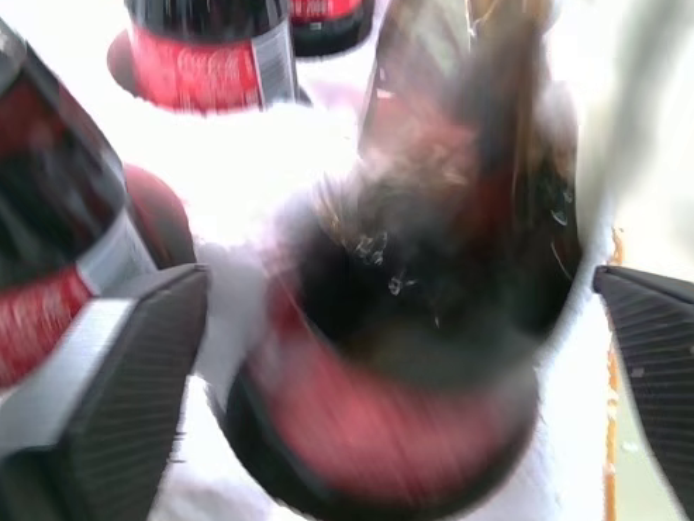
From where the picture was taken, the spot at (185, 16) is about 15.1 cm away.
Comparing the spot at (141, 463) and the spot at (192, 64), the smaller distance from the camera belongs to the spot at (141, 463).
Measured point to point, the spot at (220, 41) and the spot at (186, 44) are 1.0 cm apart.
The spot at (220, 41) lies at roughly 15.6 cm from the camera.
